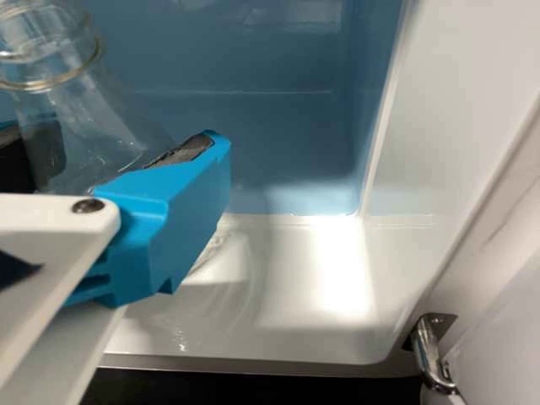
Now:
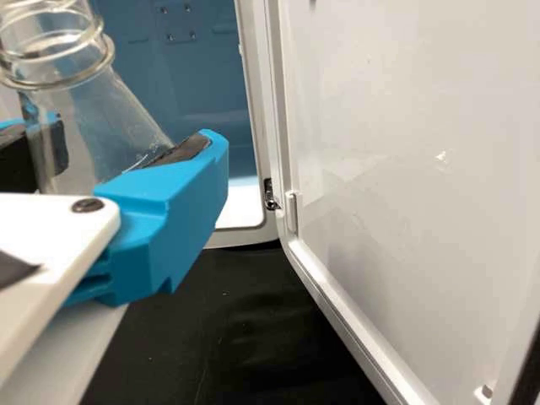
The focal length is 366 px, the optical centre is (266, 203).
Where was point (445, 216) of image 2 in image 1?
out of view
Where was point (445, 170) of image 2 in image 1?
out of view
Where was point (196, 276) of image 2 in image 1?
out of view
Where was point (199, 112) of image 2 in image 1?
[217, 24]
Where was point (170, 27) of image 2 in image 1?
out of view
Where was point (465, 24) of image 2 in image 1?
out of view
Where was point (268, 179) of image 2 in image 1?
[441, 313]
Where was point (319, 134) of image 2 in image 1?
out of view
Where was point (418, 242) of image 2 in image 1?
out of view
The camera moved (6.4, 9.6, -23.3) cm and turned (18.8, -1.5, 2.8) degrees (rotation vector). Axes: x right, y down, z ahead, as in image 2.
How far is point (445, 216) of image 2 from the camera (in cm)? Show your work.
Same point in image 1: out of view, so can't triangulate
Depth ≈ 13.7 cm
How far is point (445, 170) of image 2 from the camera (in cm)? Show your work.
Same point in image 1: out of view, so can't triangulate
Depth ≈ 13.1 cm
